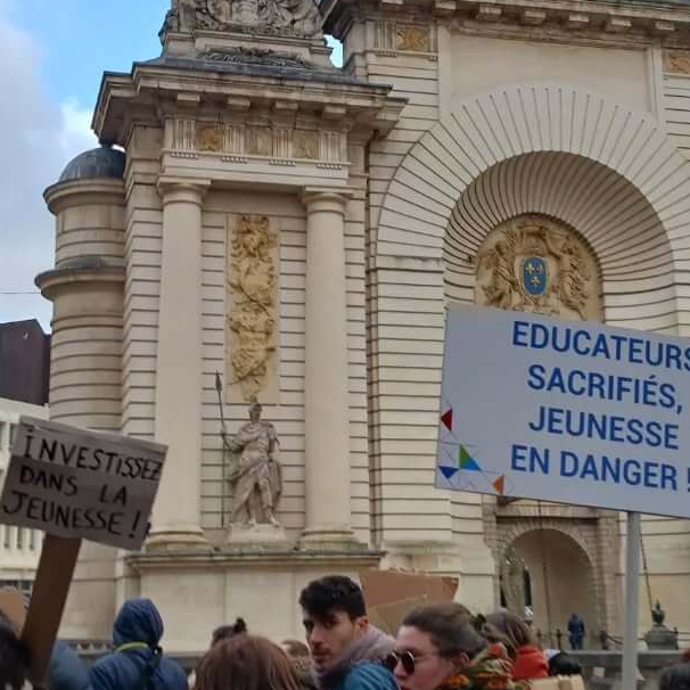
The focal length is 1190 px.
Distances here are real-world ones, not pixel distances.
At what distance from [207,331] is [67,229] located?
15.4ft

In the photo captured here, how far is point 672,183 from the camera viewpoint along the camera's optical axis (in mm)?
27067

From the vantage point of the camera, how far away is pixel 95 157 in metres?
26.0

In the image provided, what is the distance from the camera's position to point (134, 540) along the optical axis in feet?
17.3

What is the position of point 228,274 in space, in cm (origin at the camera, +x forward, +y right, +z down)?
(2397, -236, -142)

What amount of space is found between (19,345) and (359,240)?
9155 mm

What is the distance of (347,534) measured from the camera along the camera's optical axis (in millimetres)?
22548

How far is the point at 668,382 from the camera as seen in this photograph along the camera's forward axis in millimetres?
5761

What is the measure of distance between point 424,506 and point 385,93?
8.46 meters

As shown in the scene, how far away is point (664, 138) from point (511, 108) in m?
3.67

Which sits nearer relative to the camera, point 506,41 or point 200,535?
point 200,535

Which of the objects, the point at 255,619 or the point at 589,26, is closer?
the point at 255,619

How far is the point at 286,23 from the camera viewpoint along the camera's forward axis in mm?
25564

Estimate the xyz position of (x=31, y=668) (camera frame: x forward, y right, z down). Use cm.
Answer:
(424, -112, 116)

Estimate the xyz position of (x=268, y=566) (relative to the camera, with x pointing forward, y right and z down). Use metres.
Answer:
(22.17, -1.43, 4.11)

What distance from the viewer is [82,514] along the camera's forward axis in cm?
512

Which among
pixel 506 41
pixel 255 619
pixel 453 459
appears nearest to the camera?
pixel 453 459

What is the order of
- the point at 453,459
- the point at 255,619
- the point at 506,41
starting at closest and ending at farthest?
the point at 453,459 → the point at 255,619 → the point at 506,41

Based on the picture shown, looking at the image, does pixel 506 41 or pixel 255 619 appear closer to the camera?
pixel 255 619

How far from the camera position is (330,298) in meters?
23.8

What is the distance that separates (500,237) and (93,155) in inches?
367

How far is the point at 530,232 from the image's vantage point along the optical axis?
27.6m

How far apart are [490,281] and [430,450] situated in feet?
15.5
